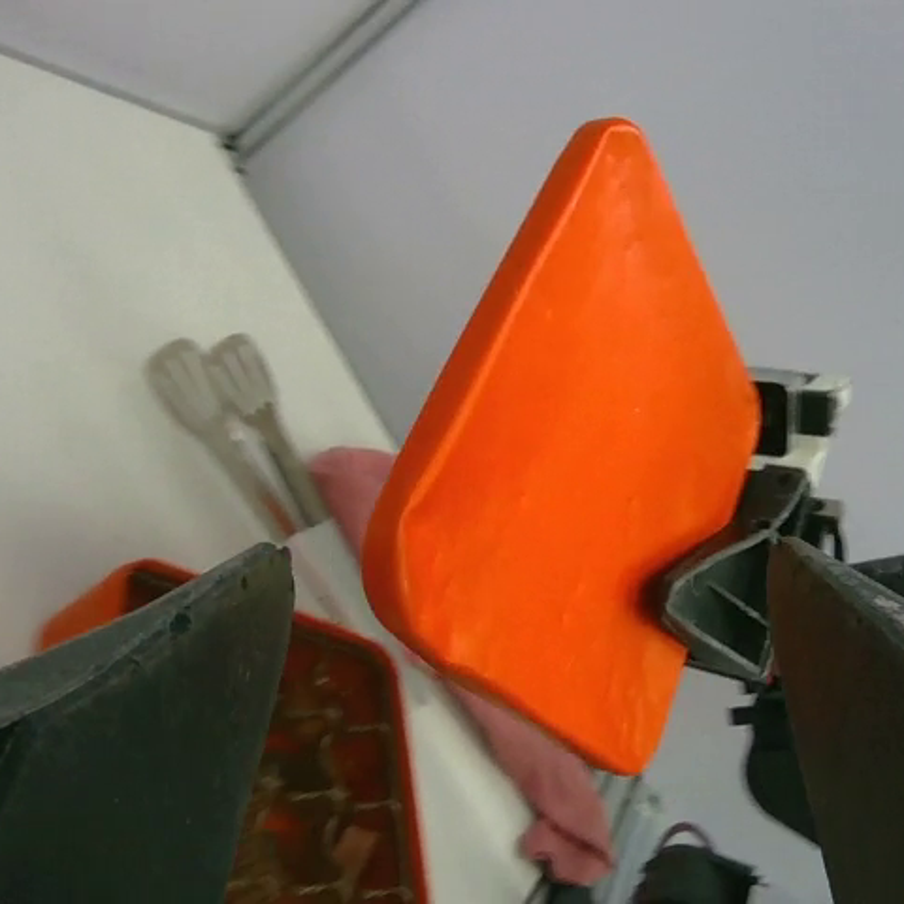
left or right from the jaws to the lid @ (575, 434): right
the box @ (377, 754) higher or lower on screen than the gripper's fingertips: lower
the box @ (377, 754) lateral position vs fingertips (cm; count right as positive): -8.6
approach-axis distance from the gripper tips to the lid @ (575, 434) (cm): 9.1
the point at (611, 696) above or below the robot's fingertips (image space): below
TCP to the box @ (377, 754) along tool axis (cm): 7.6
